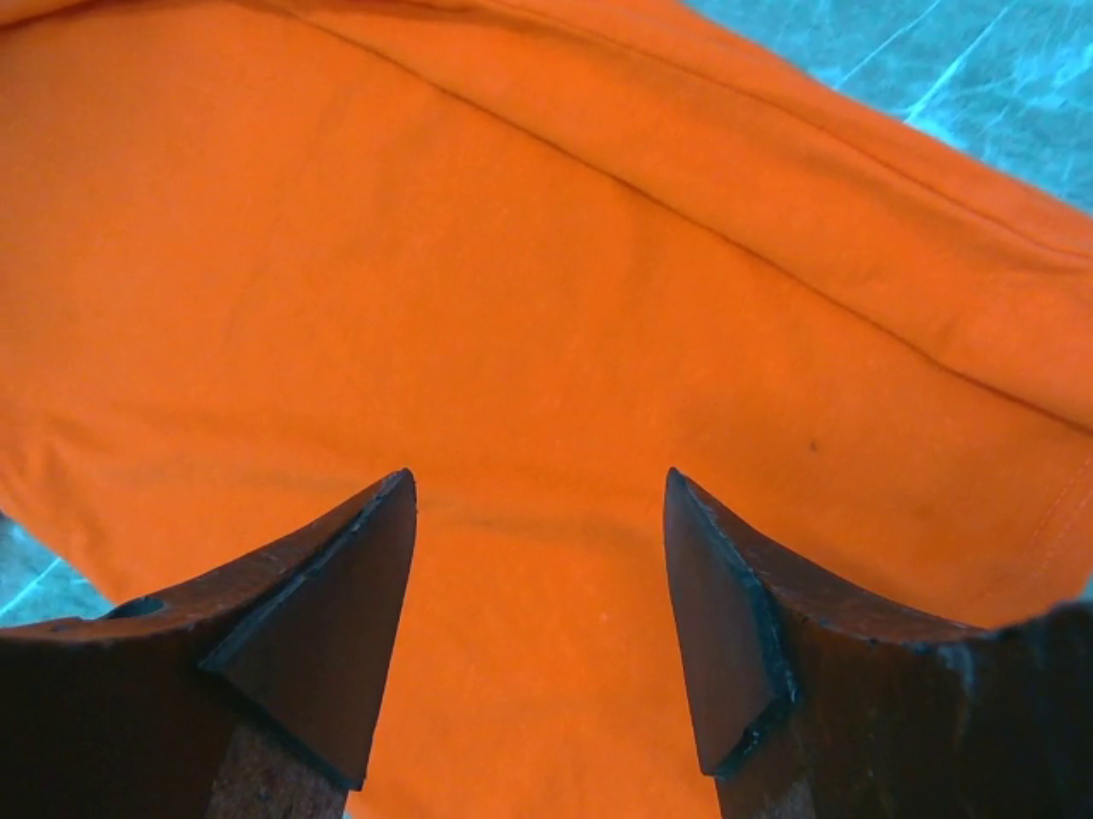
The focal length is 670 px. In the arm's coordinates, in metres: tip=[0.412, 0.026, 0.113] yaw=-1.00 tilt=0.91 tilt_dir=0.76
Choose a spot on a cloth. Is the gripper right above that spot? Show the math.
Cloth: pixel (537, 255)
Spot straight below the gripper: (610, 459)
Offset right in the image ~ -0.027 m
Offset up in the image ~ 0.076 m
Image right, in the arm's axes = (cos(yaw), sin(yaw)) = (cos(-1.00), sin(-1.00)) = (0.540, -0.841)
Image up, in the arm's axes = (-sin(yaw), cos(yaw)) = (0.841, 0.540)
Move = offset right * image right + offset up * image up = -0.027 * (0.540, -0.841) + 0.076 * (0.841, 0.540) = (0.049, 0.064) m
New position = tip + move = (0.412, 0.026) + (0.049, 0.064) = (0.461, 0.090) m
Length of the move = sqrt(0.049**2 + 0.064**2) = 0.081 m
Lined up (within 0.02 m)? 0.081 >= 0.02, so no
